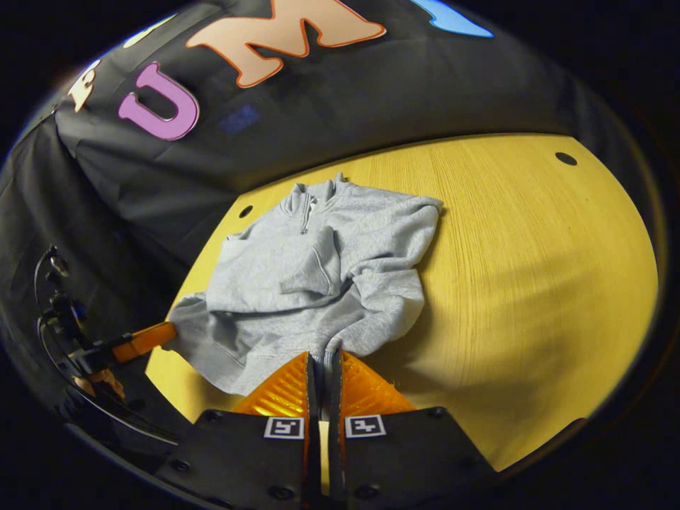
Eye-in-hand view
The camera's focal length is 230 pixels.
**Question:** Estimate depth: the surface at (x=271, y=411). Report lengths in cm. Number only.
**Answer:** 7.3

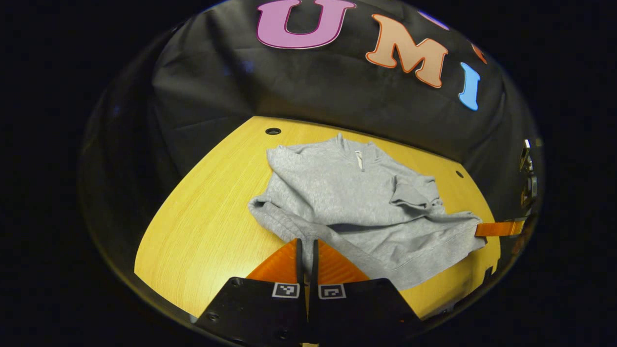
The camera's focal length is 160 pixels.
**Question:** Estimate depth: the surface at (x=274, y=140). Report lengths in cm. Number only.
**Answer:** 47.0

